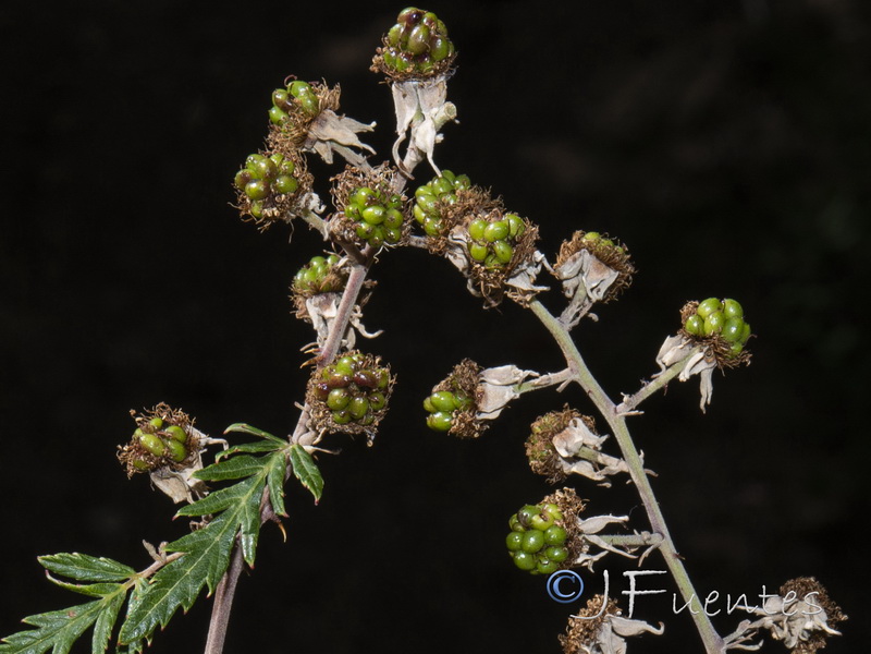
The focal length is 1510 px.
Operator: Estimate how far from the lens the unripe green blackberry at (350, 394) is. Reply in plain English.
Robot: In this image, the depth of the unripe green blackberry at (350, 394) is roughly 17 cm.
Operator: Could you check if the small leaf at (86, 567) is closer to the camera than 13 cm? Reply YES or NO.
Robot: NO.
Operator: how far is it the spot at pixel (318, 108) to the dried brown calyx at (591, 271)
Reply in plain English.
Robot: The 3D distance between the spot at pixel (318, 108) and the dried brown calyx at (591, 271) comes to 4 cm.
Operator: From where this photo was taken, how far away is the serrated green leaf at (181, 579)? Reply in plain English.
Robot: The distance between the lens and the serrated green leaf at (181, 579) is 17 cm.
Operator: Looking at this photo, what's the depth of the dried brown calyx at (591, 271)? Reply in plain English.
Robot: The picture puts the dried brown calyx at (591, 271) at a depth of 19 cm.
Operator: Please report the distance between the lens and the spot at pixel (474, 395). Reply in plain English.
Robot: Looking through the camera, the spot at pixel (474, 395) is about 18 cm away.
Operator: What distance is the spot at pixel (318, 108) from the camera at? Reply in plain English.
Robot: The range from the camera to the spot at pixel (318, 108) is 18 cm.
